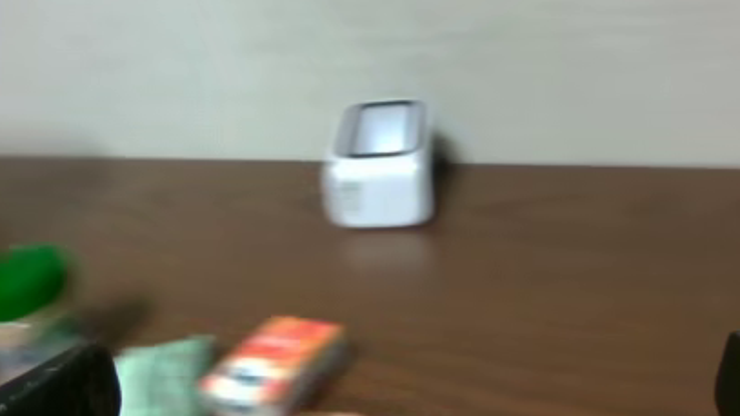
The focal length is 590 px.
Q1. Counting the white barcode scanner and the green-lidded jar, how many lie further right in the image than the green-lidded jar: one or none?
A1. one

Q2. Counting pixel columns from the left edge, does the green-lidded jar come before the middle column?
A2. yes

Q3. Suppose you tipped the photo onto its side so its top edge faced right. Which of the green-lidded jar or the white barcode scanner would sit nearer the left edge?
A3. the green-lidded jar

